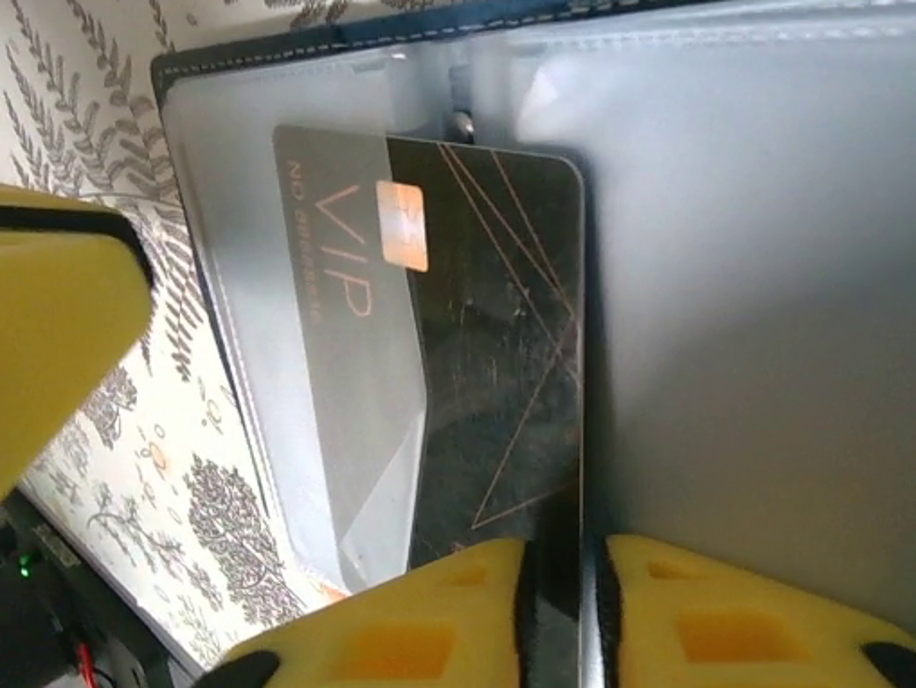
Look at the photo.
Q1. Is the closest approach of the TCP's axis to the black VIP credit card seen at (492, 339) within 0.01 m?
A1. no

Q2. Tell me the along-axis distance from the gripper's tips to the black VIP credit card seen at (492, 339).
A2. Roughly 0.014 m ahead of the tips.

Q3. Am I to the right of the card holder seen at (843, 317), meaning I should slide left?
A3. no

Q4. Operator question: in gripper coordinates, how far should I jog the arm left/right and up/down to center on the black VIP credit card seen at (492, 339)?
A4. Shift 0.010 m to the left and 0.027 m up.

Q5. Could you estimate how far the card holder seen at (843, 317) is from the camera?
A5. 0.068 m.

